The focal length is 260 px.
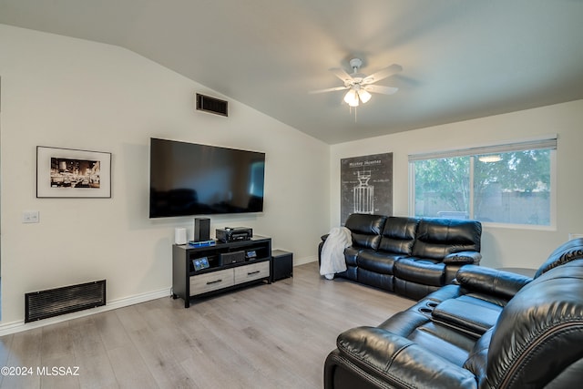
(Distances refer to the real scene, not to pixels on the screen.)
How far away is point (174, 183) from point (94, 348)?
1.76 m

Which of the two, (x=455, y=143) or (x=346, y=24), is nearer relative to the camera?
(x=346, y=24)

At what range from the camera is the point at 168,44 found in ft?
9.66

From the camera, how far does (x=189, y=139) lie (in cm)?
361

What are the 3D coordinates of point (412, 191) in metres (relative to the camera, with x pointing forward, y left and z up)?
(4.52, -2.07, 0.05)

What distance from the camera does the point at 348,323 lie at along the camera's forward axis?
2670mm

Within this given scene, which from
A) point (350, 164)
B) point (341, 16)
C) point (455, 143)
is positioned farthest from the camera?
point (350, 164)

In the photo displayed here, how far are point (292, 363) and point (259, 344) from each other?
389 mm

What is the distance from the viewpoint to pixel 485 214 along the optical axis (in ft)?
12.4

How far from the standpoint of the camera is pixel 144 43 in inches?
117

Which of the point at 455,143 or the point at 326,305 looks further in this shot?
the point at 455,143

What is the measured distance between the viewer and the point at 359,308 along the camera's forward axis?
119 inches

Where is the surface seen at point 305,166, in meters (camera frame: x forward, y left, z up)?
(5.16, -0.28, 0.55)

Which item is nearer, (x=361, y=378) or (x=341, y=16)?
(x=361, y=378)

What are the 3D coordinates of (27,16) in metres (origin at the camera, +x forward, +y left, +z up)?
(2.45, 2.44, 1.65)

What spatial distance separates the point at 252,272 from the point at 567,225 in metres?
3.91

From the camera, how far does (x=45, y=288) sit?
2.67m

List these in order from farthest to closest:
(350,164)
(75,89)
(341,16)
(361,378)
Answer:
(350,164), (75,89), (341,16), (361,378)

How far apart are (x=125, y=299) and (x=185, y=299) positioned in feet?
2.38

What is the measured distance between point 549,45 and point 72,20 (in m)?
4.41

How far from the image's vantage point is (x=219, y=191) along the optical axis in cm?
367

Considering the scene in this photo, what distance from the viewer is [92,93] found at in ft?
9.55

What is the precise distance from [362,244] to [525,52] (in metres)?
2.96
